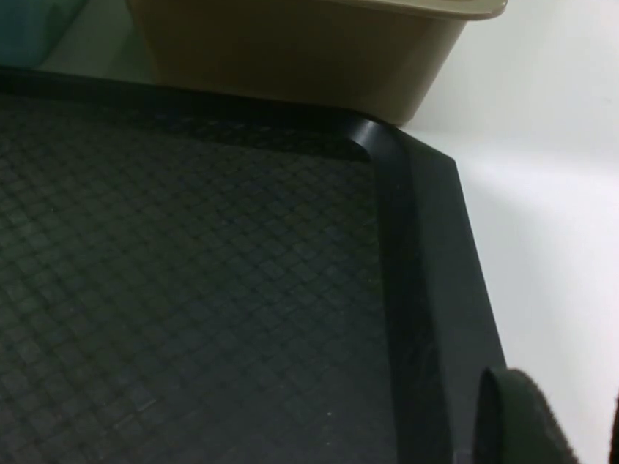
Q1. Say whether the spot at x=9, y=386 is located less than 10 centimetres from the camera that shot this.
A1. No.

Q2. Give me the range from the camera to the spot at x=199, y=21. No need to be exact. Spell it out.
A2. Thirty-seven centimetres.

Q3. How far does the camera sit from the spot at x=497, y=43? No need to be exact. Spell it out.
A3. Fifty-four centimetres.

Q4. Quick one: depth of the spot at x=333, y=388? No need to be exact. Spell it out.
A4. Twenty-six centimetres.

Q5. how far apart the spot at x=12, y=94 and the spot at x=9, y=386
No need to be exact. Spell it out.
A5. Twenty centimetres.

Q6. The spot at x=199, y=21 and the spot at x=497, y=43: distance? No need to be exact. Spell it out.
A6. Twenty-eight centimetres.

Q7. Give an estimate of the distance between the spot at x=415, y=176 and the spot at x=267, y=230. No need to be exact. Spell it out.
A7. Eight centimetres.

